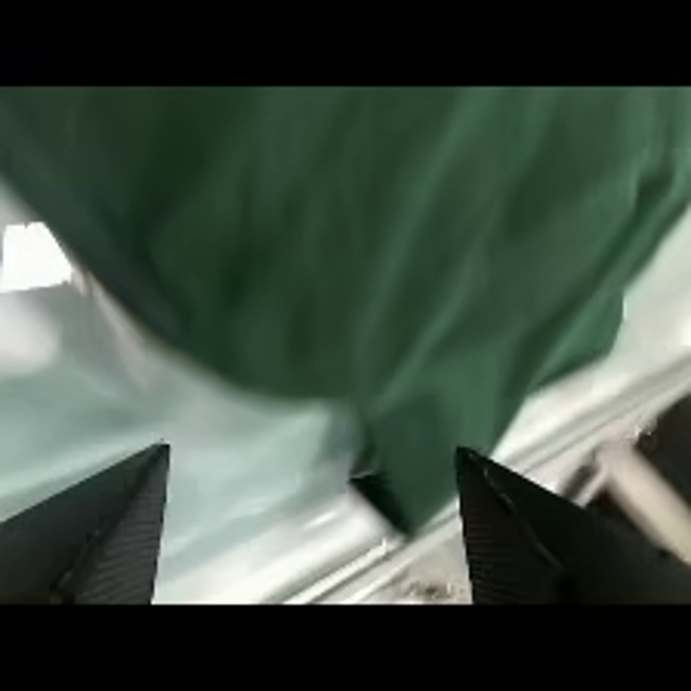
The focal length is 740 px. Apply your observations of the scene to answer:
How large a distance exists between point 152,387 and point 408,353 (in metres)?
0.105

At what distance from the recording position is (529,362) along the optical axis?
1.107ft

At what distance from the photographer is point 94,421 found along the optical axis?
0.167m

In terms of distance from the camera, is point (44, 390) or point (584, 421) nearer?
point (44, 390)

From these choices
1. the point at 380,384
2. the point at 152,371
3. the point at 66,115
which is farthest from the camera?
the point at 380,384

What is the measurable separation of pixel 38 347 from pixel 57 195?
3.2 centimetres

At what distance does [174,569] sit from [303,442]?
57 millimetres

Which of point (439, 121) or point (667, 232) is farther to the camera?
point (667, 232)

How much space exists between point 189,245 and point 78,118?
3.9 cm

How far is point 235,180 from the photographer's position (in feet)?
0.497

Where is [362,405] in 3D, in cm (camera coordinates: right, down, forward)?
(1.4, 1.6, 25.1)

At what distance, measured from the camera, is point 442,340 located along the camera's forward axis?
0.863 ft

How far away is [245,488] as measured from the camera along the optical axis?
232mm

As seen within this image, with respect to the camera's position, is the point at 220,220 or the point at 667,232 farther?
the point at 667,232

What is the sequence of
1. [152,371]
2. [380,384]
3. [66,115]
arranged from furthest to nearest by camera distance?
1. [380,384]
2. [152,371]
3. [66,115]

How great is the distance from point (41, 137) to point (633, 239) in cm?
28.1

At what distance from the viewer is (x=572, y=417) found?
449 mm

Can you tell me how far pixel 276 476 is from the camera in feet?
0.791

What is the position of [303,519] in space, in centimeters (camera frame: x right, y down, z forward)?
(-0.7, 6.1, 27.6)

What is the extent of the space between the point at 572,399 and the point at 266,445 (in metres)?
0.255

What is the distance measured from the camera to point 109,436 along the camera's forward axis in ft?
0.569

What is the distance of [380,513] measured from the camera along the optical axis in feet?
1.070

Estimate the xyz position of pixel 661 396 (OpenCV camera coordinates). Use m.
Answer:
(0.273, 0.031, 0.594)
